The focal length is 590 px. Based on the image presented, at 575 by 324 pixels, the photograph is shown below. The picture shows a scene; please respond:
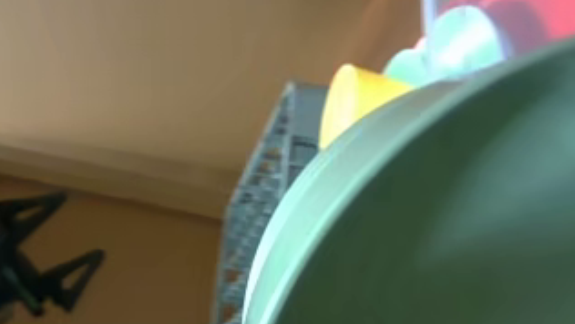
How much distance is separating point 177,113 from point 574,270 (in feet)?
3.17

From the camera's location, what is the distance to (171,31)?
849mm

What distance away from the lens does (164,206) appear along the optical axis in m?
1.27

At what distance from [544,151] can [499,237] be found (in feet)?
0.07

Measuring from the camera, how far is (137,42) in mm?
878

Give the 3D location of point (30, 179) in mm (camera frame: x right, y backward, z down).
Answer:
(-519, -1149, 35)

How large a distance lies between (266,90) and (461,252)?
33.58 inches

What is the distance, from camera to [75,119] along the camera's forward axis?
3.651 ft

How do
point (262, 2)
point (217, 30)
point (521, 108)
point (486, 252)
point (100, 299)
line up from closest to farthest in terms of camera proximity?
point (521, 108) < point (486, 252) < point (262, 2) < point (217, 30) < point (100, 299)

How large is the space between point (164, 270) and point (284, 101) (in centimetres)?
66.4

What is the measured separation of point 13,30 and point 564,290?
0.90 meters

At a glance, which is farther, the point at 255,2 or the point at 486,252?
the point at 255,2

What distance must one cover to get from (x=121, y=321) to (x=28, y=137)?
429mm

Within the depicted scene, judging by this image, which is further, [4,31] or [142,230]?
[142,230]

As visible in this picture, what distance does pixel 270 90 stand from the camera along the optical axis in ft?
3.19

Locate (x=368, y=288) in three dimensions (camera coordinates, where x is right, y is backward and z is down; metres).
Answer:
(0.017, -0.128, 0.027)

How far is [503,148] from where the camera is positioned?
4.80 inches

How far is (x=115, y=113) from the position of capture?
107.8cm

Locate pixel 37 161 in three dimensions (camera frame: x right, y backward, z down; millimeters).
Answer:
(-524, -1196, -2)

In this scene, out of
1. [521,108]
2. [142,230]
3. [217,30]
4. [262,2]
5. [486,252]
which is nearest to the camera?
[521,108]

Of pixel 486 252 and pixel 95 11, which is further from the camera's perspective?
pixel 95 11

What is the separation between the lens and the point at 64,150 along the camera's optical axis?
1.22 metres

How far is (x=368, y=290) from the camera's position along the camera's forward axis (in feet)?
0.42
